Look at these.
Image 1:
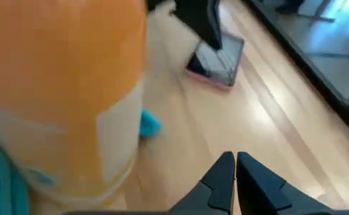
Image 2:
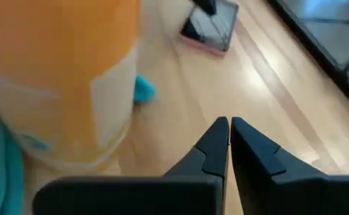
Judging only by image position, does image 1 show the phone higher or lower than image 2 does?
Lower
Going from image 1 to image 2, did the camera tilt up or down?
Down
